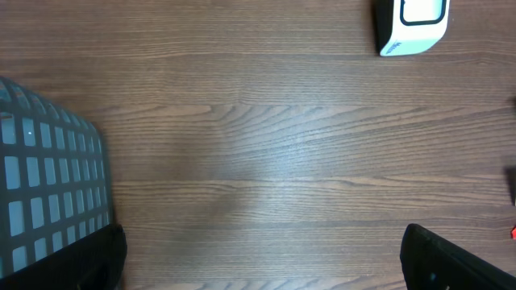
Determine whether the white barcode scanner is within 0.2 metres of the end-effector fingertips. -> nope
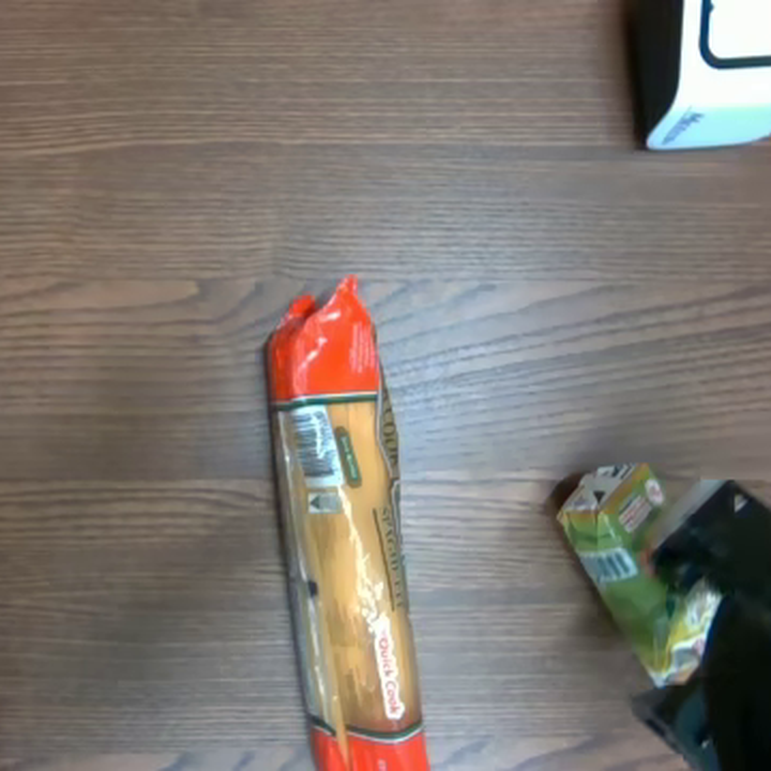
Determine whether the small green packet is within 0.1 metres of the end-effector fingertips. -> nope
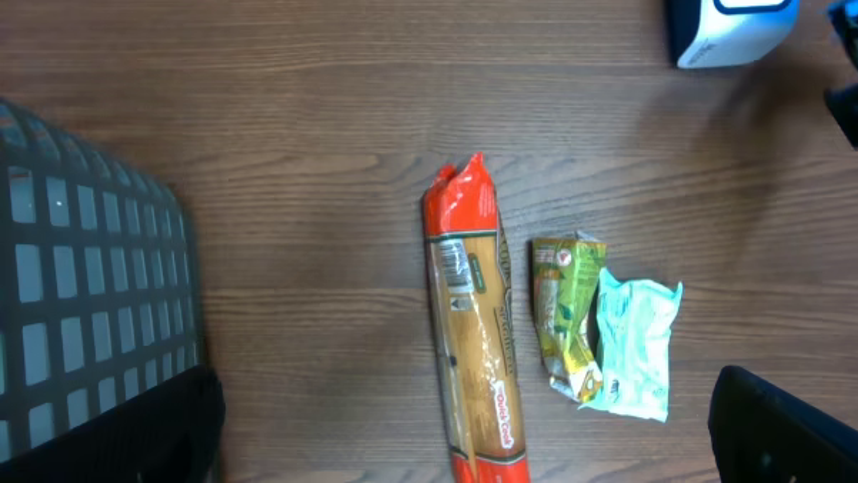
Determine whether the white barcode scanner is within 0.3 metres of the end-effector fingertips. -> nope
